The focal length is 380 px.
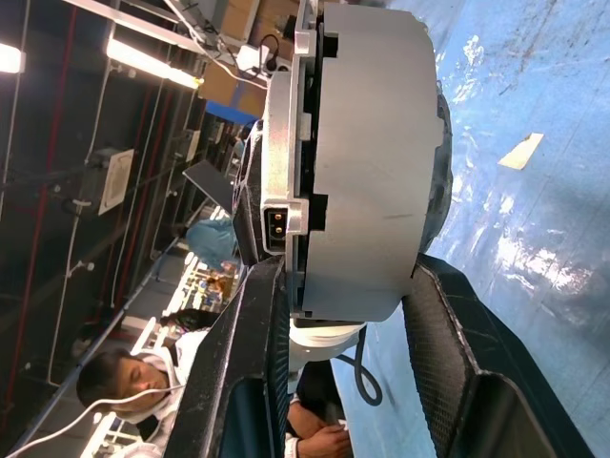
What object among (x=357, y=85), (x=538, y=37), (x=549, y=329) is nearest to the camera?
(x=357, y=85)

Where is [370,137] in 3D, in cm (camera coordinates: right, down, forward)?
(1.5, -1.9, 7.7)

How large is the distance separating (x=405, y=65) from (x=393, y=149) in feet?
0.064

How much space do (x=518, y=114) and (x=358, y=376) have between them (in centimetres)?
22.5

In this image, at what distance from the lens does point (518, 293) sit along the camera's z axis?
7.97 inches

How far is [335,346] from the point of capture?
218 millimetres

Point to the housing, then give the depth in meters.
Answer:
[367,162], 0.077 meters

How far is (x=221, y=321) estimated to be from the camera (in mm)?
72

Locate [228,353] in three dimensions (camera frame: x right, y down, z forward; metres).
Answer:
(-0.012, 0.021, 0.064)

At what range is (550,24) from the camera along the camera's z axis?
25.8 cm

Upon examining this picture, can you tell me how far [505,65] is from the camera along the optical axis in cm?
29.3

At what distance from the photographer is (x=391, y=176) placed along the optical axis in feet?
0.253

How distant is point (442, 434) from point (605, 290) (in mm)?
135

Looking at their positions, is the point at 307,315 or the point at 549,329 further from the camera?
the point at 549,329

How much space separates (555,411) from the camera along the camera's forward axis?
0.055m

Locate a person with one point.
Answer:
[134, 377]

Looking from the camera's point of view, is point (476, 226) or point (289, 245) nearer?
point (289, 245)

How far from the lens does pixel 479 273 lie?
237mm

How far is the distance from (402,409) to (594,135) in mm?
204
